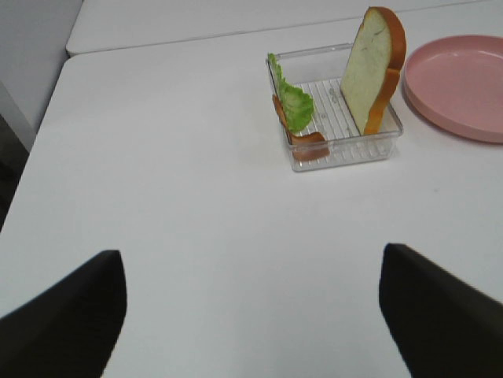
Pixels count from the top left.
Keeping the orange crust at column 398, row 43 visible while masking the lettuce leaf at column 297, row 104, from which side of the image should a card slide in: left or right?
left
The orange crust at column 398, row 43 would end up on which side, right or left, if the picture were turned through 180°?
left
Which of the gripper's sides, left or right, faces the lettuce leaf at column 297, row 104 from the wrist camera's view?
right
